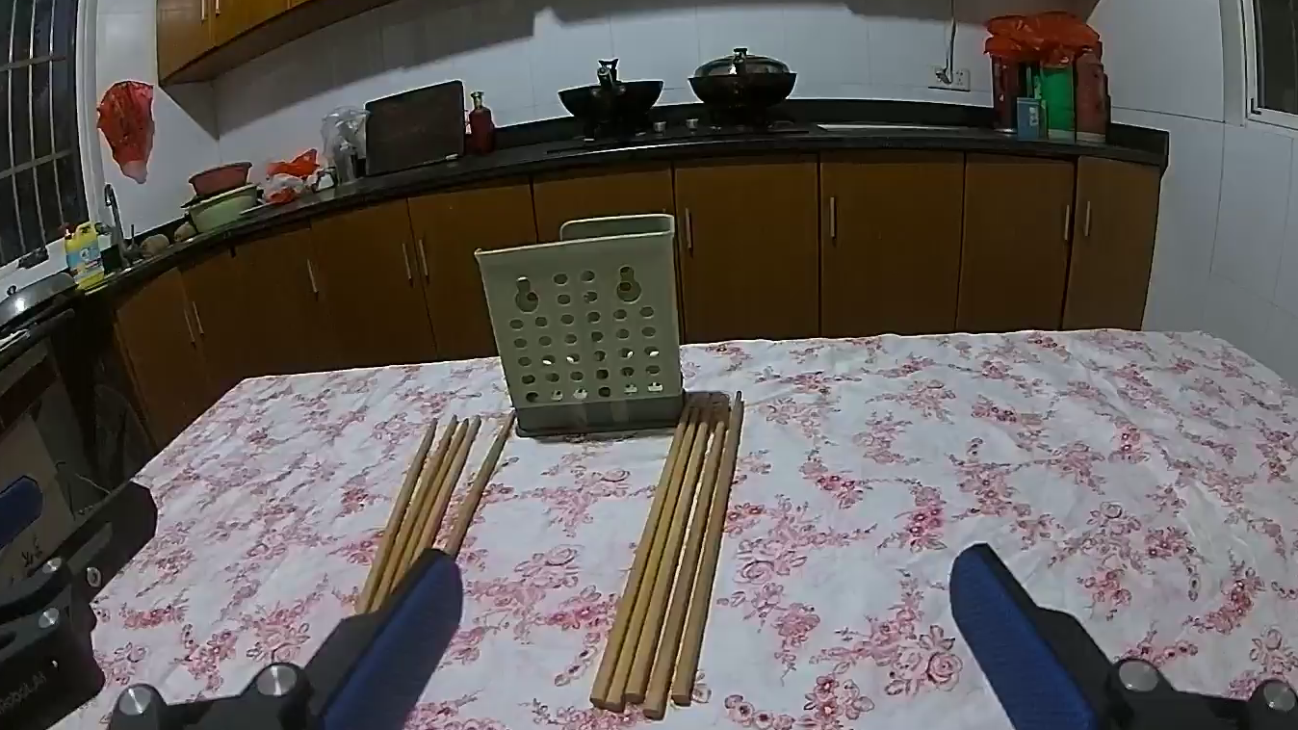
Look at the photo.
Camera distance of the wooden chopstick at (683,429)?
16.2 inches from the camera.
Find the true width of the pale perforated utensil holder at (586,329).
That'd be about 5.0 inches.
